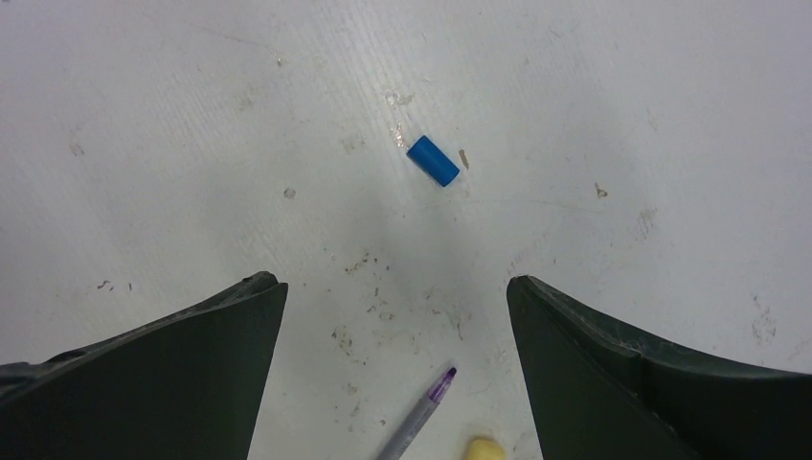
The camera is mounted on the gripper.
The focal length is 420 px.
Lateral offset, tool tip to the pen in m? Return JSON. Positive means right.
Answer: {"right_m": 0.016}
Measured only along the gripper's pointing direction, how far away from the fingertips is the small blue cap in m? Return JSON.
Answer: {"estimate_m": 0.111}
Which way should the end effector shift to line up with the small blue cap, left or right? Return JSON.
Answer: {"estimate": "right"}
